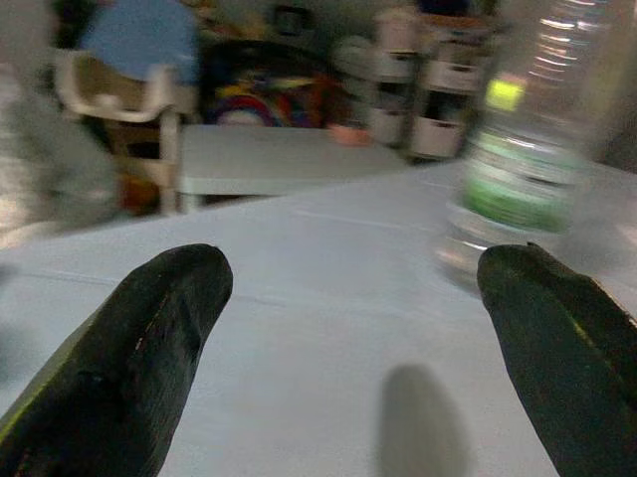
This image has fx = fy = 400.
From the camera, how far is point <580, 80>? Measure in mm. 193
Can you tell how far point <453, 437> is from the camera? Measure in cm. 15.3
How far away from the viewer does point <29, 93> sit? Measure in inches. 36.3
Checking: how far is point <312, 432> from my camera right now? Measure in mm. 147
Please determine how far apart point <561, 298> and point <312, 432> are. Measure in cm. 10.8
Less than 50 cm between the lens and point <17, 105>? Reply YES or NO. NO
